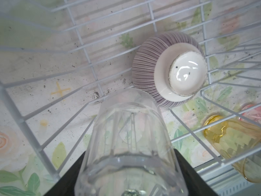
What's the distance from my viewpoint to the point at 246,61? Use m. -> 0.229
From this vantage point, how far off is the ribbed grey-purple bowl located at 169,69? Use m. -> 0.122
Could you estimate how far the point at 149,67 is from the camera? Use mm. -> 139
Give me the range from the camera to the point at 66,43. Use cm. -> 17.3
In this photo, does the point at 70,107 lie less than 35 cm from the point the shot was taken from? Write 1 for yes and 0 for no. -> 1
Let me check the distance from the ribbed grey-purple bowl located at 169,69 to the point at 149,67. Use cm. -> 2.7
